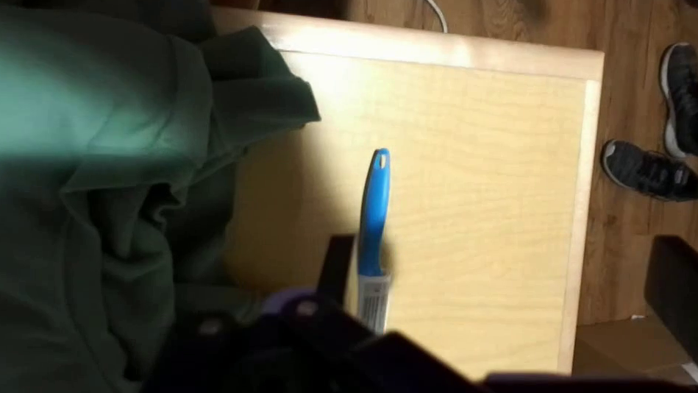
> i need the depth for the surface at 200,42
In inches, please.
About 12.8 inches.
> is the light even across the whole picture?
no, the wooden tabletop is brightly lit while the bottom edge is very dark.
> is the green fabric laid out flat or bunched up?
the green fabric is bunched up in loose folds.
> From where this photo was taken, how far away is the blue handle @ 374,207 in inches?
About 14.9 inches.
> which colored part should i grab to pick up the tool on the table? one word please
blue
